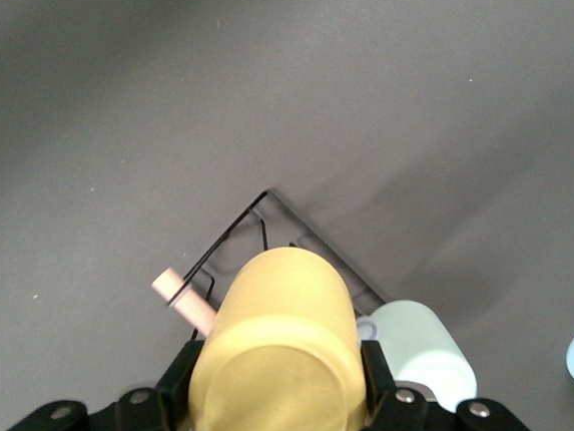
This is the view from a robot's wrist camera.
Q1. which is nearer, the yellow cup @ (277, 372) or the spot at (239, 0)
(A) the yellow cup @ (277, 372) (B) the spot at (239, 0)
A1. A

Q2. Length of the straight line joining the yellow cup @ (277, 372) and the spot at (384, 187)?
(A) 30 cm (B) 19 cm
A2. A

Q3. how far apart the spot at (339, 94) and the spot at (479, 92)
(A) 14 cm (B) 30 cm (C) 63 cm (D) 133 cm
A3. A

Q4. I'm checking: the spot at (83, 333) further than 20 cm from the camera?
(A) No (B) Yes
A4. B

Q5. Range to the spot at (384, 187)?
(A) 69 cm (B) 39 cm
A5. B

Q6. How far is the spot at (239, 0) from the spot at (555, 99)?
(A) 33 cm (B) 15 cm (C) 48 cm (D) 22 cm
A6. A

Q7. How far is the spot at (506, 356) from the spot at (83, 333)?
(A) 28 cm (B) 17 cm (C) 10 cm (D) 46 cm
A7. D

